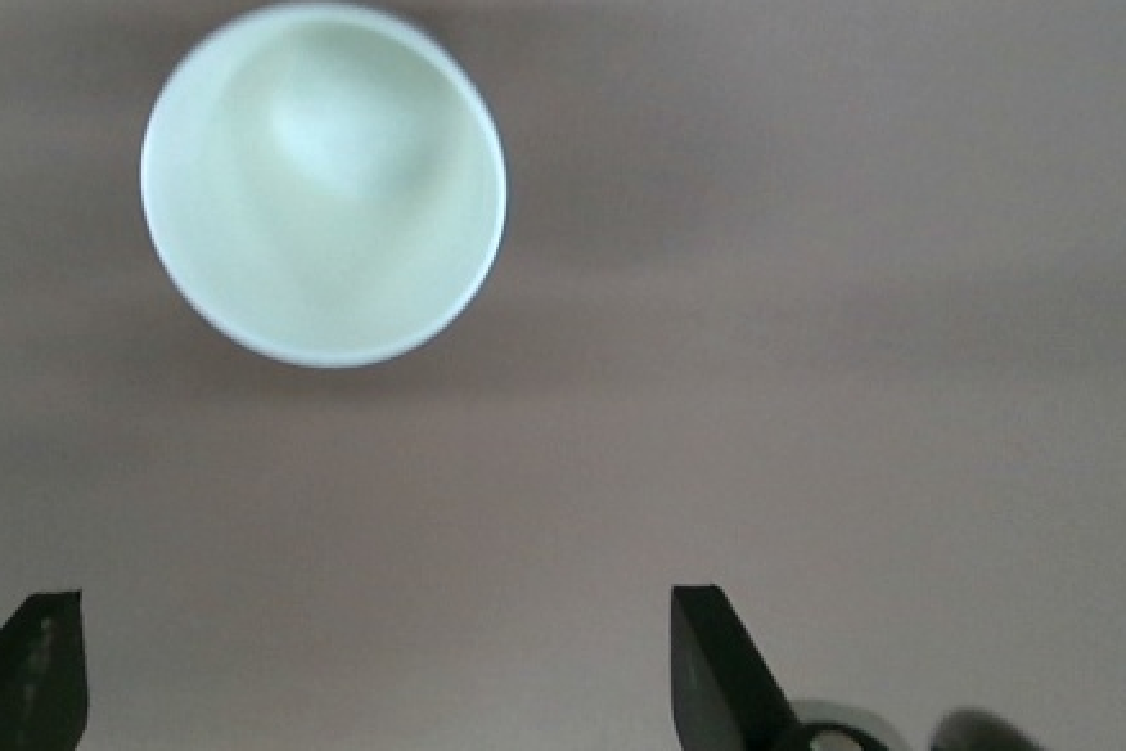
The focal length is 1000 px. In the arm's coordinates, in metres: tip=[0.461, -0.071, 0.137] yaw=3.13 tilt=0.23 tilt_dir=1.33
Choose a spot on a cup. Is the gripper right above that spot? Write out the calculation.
Cup: pixel (320, 153)
Going straight down, the gripper lands at: (425, 286)
Gap right in the image ≈ -0.027 m
Gap up in the image ≈ 0.043 m
Image right, in the arm's axes = (cos(yaw), sin(yaw)) = (cos(3.13), sin(3.13)) = (-1.000, 0.012)
Image up, in the arm's axes = (-sin(yaw), cos(yaw)) = (-0.012, -1.000)
Move = gap right * image right + gap up * image up = -0.027 * (-1.000, 0.012) + 0.043 * (-0.012, -1.000) = (0.026, -0.043) m
Target = tip + move = (0.461, -0.071) + (0.026, -0.043) = (0.487, -0.114) m
Length of the move = sqrt(0.026^2 + (-0.043)^2) = 0.050 m
Lined up (within 0.02 m)? 0.050 >= 0.02, so no
